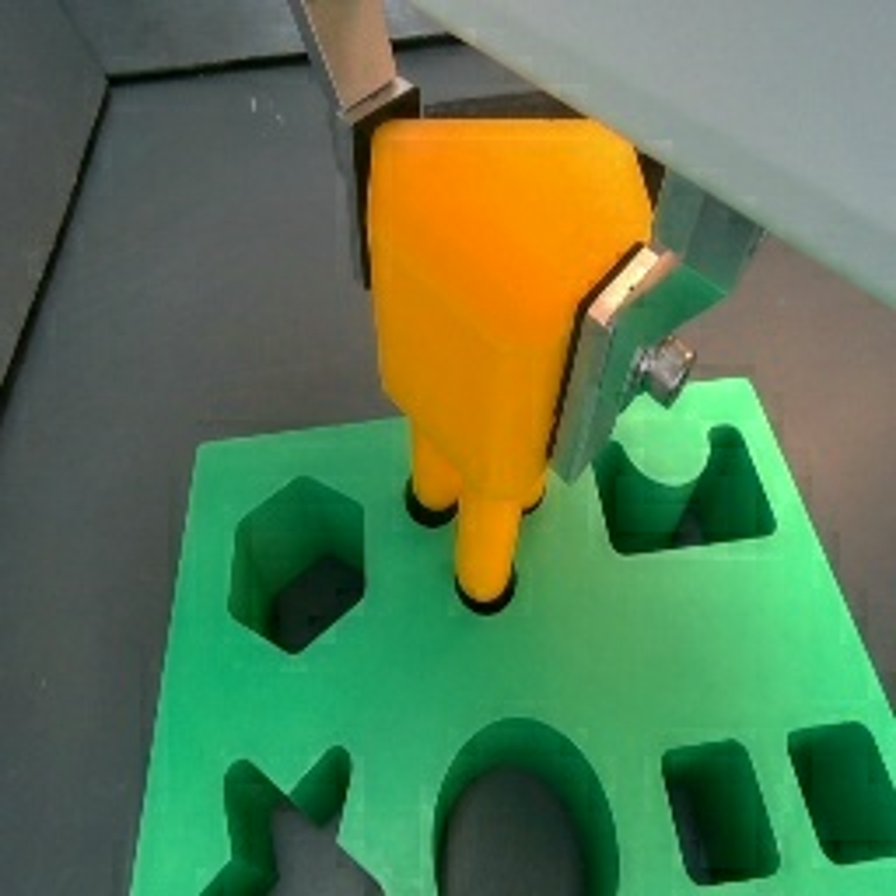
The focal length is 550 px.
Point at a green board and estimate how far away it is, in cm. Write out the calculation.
Pixel: (715, 712)
Edges: (169, 638), (859, 638)
Apparent size = 859 - 169 = 690 px
True size: about 22.6 cm
Distance from the camera = focal length * true size / apparent size = 550 * 22.6 / 690 = 18.0 cm
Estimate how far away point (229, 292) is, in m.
0.330
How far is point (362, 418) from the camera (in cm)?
28.5
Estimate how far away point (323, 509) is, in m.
0.220
